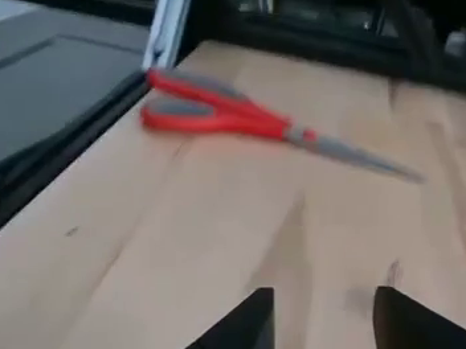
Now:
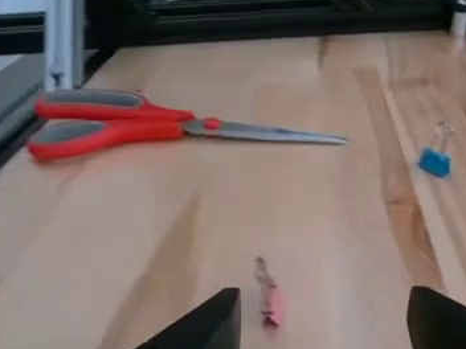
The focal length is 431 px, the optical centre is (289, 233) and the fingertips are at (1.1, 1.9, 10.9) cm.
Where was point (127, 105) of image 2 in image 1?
[233, 98]
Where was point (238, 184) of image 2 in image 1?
[337, 196]
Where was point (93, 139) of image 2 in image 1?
[204, 121]
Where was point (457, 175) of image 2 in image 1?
out of view
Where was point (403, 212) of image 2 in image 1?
out of view
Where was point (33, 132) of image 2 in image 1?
[138, 100]
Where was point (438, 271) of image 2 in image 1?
out of view
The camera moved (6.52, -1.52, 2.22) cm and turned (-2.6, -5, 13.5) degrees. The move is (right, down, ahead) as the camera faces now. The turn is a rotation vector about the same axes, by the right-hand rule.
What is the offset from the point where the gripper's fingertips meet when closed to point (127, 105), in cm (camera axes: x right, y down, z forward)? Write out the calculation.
In image 1: (233, 98)
Lens distortion: small
With the camera's turn undone = (233, 98) rotated by (2.6, 5, -13.5) degrees = (238, 91)
Disparity in x = 238 − 127 = 111 px
Pixels from centre = 238 − 289 = -51 px
Depth = (focal length × move right − pixels from centre × move ahead) ÷ disparity = (431 × 6.52 − (-51) × 2.22) ÷ 111 = (2810.12 − (-113.22)) ÷ 111 = 2923.34 ÷ 111 = 26.3 cm
Right of the camera = (x − centre x) × depth ÷ focal length = (127 − 289) × 26.3 ÷ 431 = -9.9 cm
Down from the camera = (y − centre y) × depth ÷ focal length = (105 − 233) × 26.3 ÷ 431 = -7.8 cm
Offset = (right, down, depth) − fingertips = (-9.9, -7.8, 26.3) − (1.1, 1.9, 10.9) = (-11.0, -9.7, 15.4) cm
If I closed now, would that point be between the fingertips? no
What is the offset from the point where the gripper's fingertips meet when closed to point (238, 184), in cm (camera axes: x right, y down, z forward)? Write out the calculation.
In image 1: (337, 196)
Lens distortion: small
With the camera's turn undone = (337, 196) rotated by (2.6, 5, -13.5) degrees = (363, 161)
Disparity in x = 363 − 238 = 125 px
Pixels from centre = 363 − 289 = 74 px
Depth = (focal length × move right − pixels from centre × move ahead) ÷ disparity = (431 × 6.52 − 74 × 2.22) ÷ 125 = (2810.12 − 164.28) ÷ 125 = 2645.84 ÷ 125 = 21.2 cm
Right of the camera = (x − centre x) × depth ÷ focal length = (238 − 289) × 21.2 ÷ 431 = -2.5 cm
Down from the camera = (y − centre y) × depth ÷ focal length = (184 − 233) × 21.2 ÷ 431 = -2.4 cm
Offset = (right, down, depth) − fingertips = (-2.5, -2.4, 21.2) − (1.1, 1.9, 10.9) = (-3.6, -4.3, 10.3) cm
If I closed now, would that point be between the fingertips? no
